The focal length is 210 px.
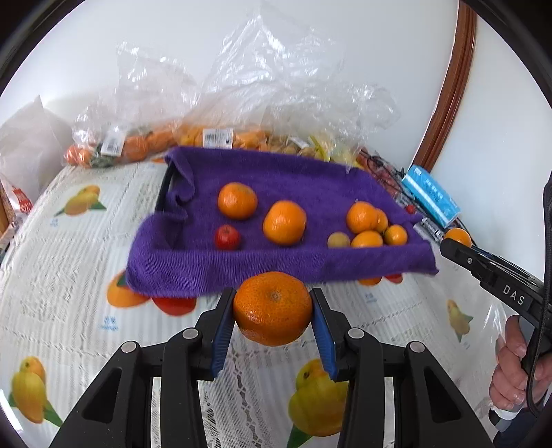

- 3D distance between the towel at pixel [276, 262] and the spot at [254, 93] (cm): 27
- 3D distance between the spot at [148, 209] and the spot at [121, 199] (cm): 5
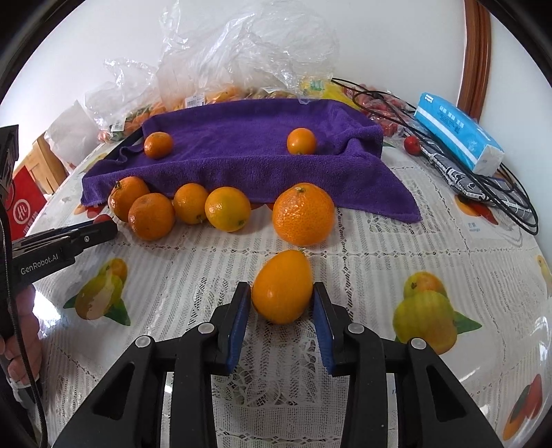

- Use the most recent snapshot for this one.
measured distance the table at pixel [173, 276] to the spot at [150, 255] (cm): 3
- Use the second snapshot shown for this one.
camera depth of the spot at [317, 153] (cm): 22
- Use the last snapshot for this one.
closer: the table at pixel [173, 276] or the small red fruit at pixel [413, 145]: table
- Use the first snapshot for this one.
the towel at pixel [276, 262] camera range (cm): 16
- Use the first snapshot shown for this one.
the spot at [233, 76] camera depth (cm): 19
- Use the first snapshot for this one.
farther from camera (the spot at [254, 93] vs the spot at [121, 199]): spot at [254, 93]
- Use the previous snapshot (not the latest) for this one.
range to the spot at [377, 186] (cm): 33
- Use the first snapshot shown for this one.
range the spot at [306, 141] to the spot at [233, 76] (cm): 24
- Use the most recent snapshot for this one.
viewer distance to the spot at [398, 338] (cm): 10
